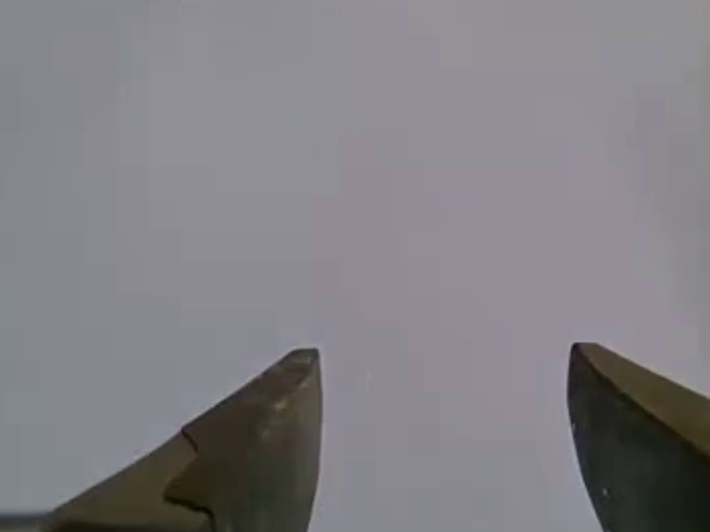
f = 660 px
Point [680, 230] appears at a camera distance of 0.275 meters.
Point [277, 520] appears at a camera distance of 0.078 meters.
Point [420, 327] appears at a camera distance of 0.274 meters.
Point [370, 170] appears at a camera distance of 0.311 meters.
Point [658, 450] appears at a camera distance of 0.075 meters.
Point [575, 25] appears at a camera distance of 0.329 meters.
